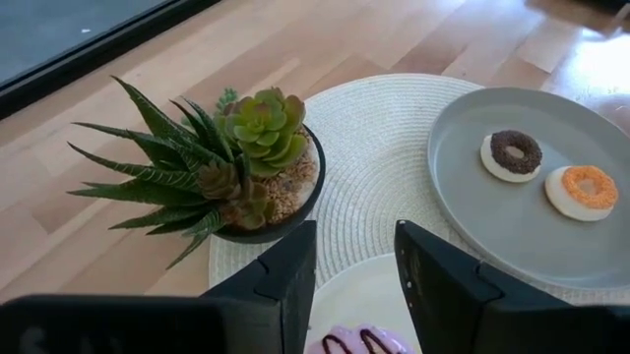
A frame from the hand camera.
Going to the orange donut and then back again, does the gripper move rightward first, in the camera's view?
Yes
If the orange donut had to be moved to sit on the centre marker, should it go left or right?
Left
